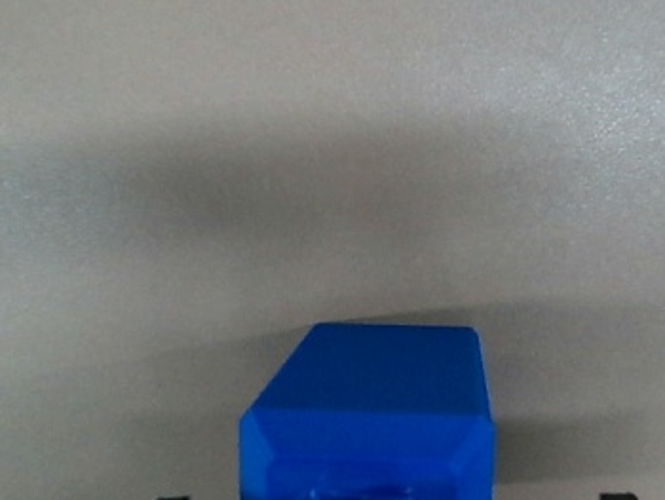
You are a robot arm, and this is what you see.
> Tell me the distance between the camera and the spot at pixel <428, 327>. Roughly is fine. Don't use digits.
nineteen centimetres
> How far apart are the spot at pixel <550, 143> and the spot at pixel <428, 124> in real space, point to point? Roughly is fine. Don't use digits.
three centimetres
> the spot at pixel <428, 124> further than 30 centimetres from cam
no
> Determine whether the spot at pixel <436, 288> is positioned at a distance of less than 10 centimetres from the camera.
no
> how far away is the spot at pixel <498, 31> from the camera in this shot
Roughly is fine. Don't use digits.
eighteen centimetres
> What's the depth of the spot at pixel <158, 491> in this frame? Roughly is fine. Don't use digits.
twenty-two centimetres
